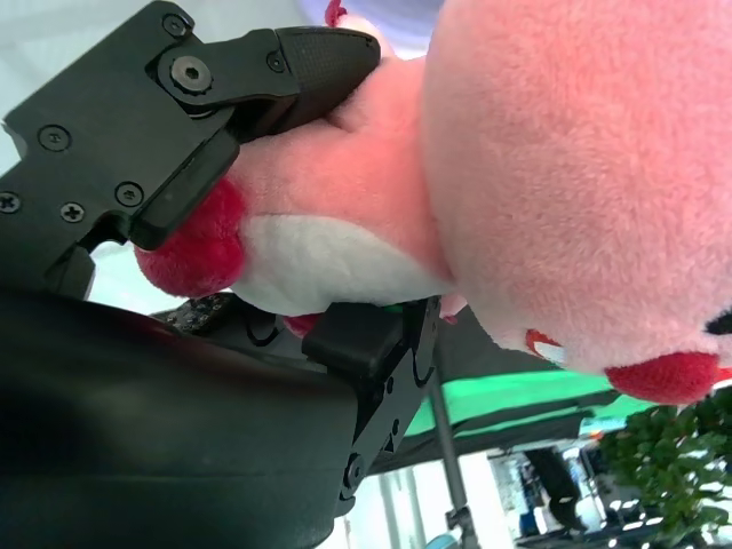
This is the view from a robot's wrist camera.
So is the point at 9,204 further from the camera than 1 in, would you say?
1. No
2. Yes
2
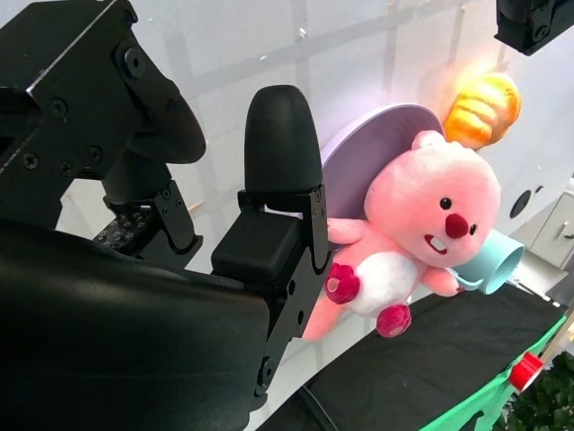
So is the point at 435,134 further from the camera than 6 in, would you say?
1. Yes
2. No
1
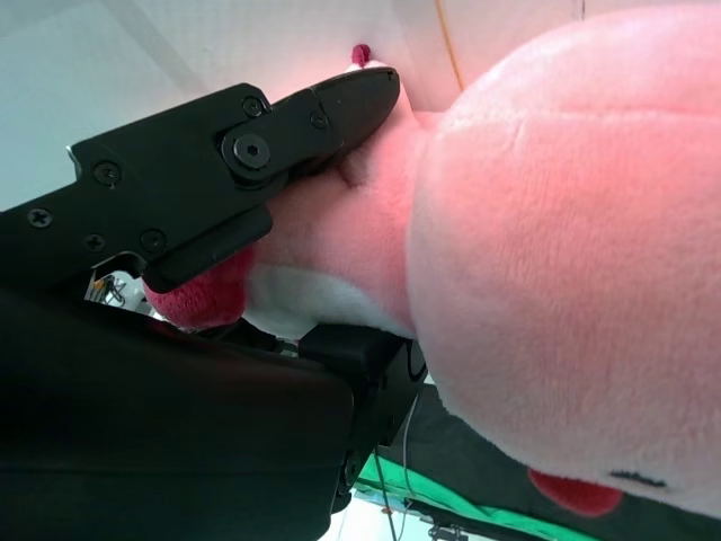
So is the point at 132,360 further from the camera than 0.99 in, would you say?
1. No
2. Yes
2
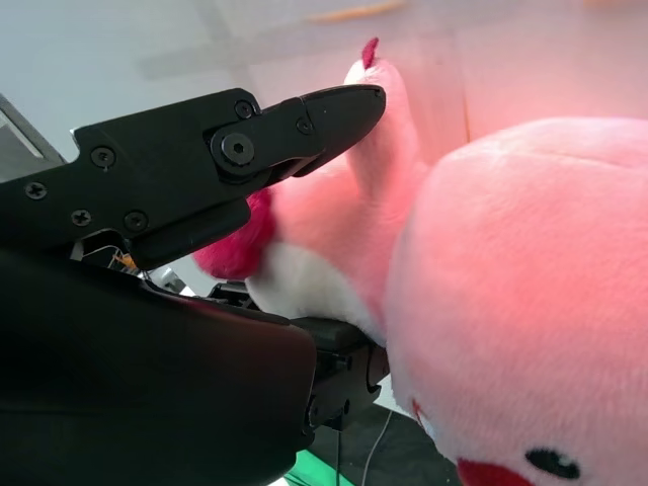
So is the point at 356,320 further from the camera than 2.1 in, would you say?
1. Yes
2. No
1
